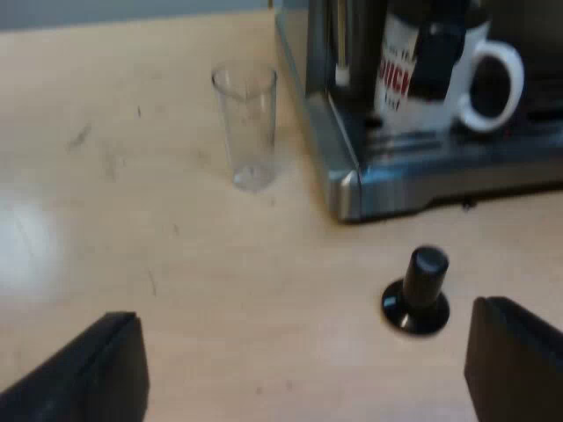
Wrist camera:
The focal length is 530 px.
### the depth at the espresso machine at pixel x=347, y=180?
The espresso machine at pixel x=347, y=180 sits about 43.1 centimeters away.

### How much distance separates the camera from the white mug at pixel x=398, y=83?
Approximately 43.8 centimeters.

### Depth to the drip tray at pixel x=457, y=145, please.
Somewhere near 45.3 centimeters.

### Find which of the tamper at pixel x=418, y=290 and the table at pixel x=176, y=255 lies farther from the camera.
The farther one is the table.

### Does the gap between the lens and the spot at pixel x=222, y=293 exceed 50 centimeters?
Nope

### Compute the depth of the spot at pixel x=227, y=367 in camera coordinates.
Roughly 37.5 centimeters from the viewpoint.

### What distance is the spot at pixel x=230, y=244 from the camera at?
It's 44.9 centimeters away.

